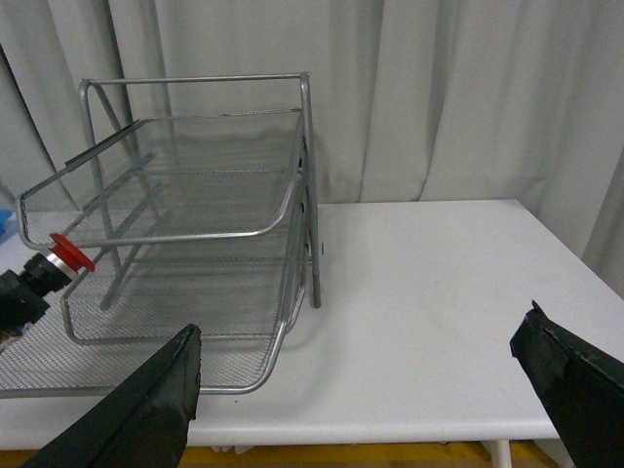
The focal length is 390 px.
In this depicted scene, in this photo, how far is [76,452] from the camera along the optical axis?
0.201 ft

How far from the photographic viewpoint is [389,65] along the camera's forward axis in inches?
23.54

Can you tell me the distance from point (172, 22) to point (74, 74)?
0.176 m

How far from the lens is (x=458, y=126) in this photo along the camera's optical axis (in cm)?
65.7

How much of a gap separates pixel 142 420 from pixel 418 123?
66.2 centimetres

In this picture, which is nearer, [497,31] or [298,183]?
[298,183]

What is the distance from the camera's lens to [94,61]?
0.580 m

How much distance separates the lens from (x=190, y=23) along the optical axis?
0.553 metres

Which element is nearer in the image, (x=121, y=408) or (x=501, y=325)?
(x=121, y=408)

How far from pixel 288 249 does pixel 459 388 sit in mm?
225

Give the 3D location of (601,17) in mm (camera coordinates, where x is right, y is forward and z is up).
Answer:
(415, 555, 319)

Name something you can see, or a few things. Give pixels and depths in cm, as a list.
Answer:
- rack (292, 184): 35.6 cm
- grey curtain (439, 89): 63.0 cm
- white table (429, 292): 52.4 cm
- button (71, 253): 29.3 cm

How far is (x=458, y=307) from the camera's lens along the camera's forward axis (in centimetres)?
49.8

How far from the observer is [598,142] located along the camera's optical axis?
0.617 m

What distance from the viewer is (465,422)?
0.360 meters

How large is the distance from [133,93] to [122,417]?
2.114ft

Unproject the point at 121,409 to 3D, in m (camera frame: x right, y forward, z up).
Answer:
(-0.035, 0.070, -0.031)

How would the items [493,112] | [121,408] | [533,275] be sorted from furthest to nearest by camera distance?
[493,112], [533,275], [121,408]
